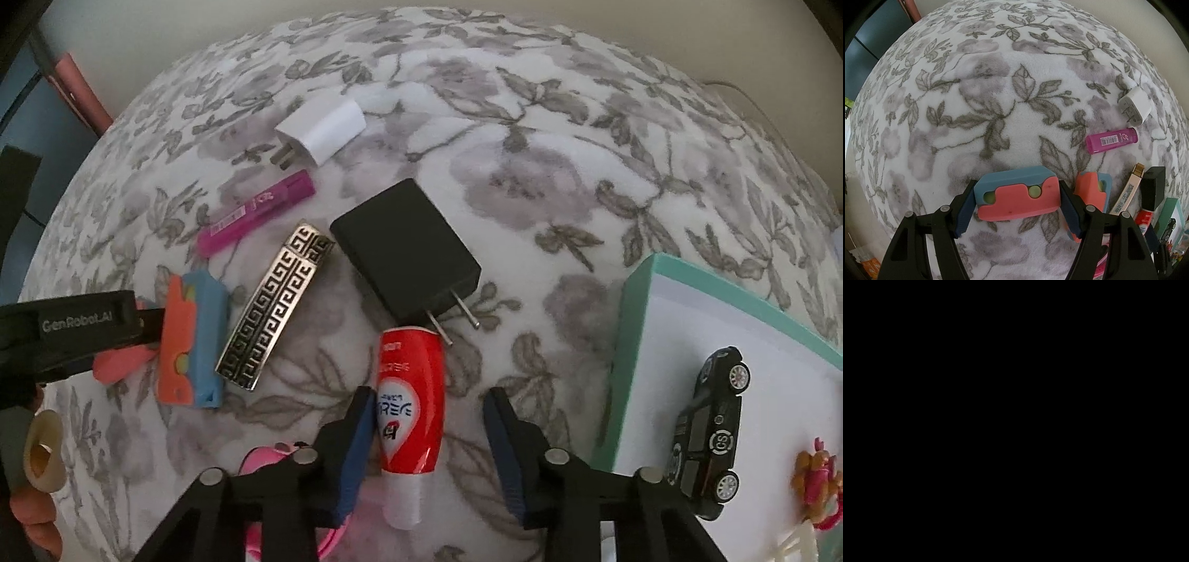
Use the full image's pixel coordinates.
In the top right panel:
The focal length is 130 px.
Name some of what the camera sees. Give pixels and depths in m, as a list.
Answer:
- floral blanket [996,96]: 0.132 m

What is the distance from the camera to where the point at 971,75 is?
0.14 metres

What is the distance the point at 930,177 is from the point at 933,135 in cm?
4.8

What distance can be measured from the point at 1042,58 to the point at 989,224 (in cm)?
18.9

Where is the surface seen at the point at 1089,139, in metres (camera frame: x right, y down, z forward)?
(0.073, -0.009, 0.119)

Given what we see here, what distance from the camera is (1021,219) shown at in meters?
0.12

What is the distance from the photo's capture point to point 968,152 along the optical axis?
0.12 metres

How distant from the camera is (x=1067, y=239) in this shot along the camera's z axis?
11.1 cm

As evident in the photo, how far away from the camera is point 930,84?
0.14 meters

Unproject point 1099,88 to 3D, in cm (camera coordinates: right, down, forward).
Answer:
(10.8, -7.6, 13.4)

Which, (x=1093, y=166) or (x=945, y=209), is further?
(x=1093, y=166)

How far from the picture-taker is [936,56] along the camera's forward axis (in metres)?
0.15

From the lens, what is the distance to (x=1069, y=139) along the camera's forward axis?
126 millimetres

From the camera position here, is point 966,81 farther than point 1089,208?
Yes

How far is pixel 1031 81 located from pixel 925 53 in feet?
0.70

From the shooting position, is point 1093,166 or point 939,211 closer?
point 939,211

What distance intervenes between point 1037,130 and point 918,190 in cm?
15.3

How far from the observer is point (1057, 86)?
13.3 centimetres
